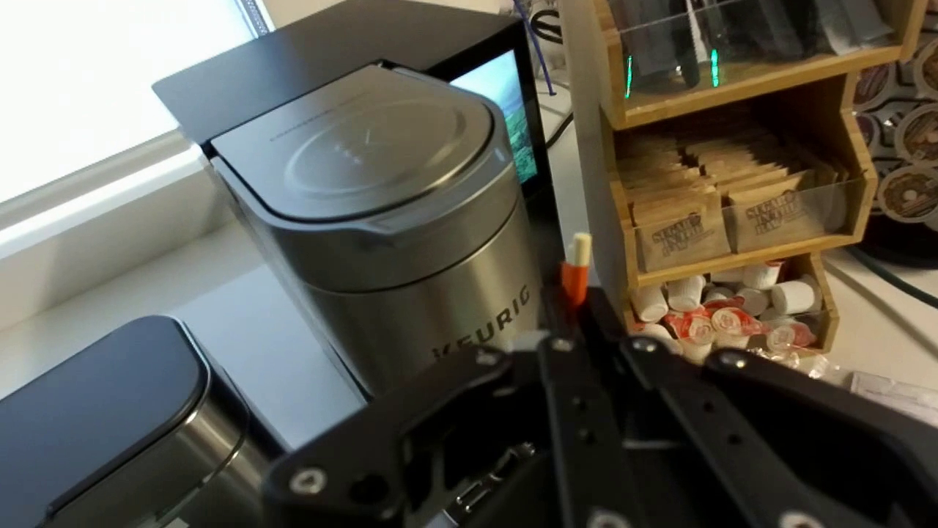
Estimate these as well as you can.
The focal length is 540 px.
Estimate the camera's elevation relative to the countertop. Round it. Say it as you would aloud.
seventeen inches
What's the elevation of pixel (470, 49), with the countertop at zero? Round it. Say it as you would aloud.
thirteen inches
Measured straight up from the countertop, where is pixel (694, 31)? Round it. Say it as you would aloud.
twelve inches
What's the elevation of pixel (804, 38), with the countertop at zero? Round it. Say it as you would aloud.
eleven inches
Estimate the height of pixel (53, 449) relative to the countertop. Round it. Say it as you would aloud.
nine inches
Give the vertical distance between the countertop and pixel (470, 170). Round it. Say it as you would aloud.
thirteen inches
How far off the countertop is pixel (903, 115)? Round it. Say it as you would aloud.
six inches
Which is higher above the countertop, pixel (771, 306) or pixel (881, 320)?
pixel (771, 306)
